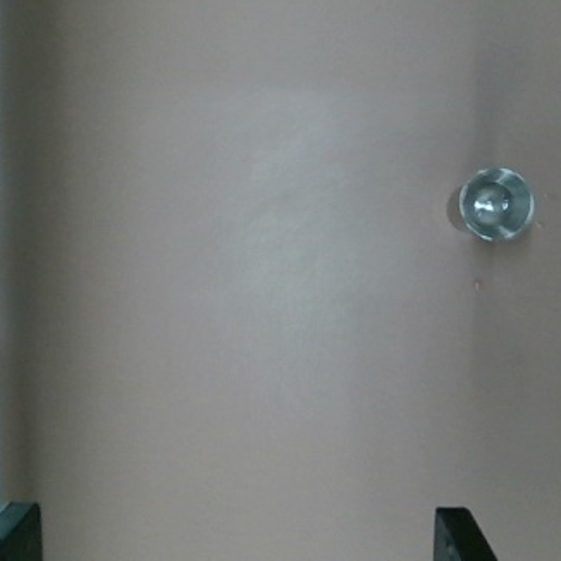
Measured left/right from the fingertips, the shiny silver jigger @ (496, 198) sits 185 mm right.
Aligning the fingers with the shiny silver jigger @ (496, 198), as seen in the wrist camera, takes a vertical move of 83 mm up.
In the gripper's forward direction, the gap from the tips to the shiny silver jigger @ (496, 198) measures 391 mm.
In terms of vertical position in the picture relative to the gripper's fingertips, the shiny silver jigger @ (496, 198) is further up.
